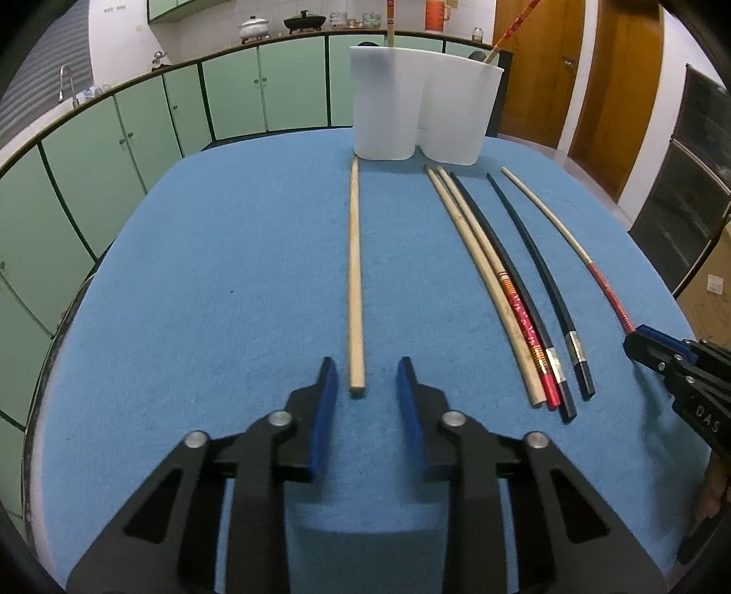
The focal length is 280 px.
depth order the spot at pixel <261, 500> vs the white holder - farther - the white holder
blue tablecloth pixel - <205, 273>
